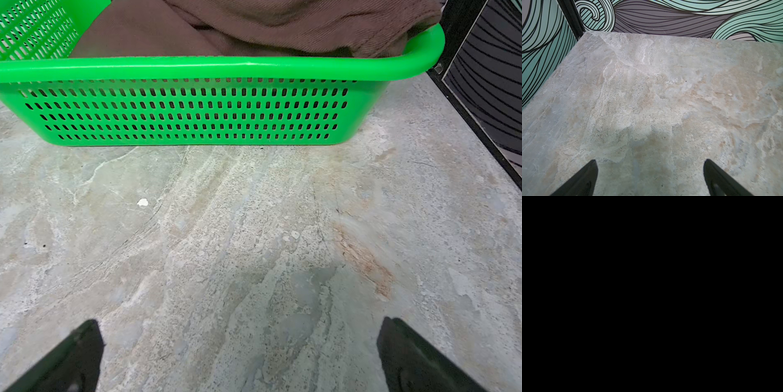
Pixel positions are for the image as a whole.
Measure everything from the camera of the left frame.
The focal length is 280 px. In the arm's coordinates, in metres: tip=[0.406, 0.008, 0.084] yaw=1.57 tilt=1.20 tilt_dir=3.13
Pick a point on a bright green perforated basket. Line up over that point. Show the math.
Bright green perforated basket: at (175, 110)
Where the gripper would land: (235, 377)
Gap right in the picture: about -0.045 m
Gap up in the picture: about 0.151 m
Picture right, in the arm's axes = (cos(yaw), sin(yaw)) = (cos(1.57), sin(1.57)) = (0.001, 1.000)
Picture up, in the arm's axes = (-sin(yaw), cos(yaw)) = (-1.000, 0.001)
Move = gap right * picture right + gap up * picture up = -0.045 * (0.001, 1.000) + 0.151 * (-1.000, 0.001) = (-0.151, -0.045) m
Target = tip + move = (0.406, 0.008) + (-0.151, -0.045) = (0.255, -0.037) m
Distance to move = sqrt((-0.151)^2 + (-0.045)^2) = 0.158 m
Lined up before moving (within 0.02 m)? 0.158 >= 0.02, so no
